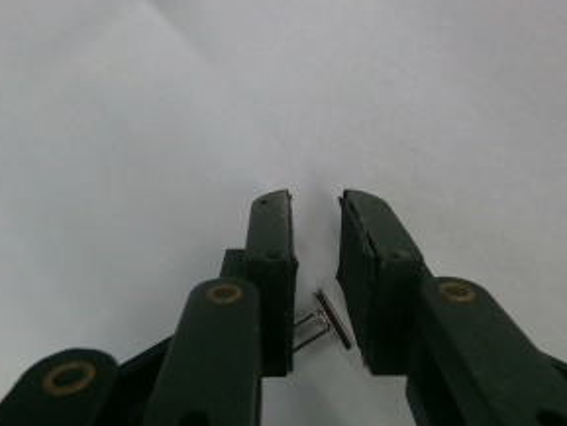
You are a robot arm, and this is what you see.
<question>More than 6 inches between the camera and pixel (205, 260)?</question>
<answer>No.</answer>
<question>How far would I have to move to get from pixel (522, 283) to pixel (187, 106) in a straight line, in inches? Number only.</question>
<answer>4</answer>
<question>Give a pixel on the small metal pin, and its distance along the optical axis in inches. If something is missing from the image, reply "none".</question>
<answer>(324, 328), 5 inches</answer>
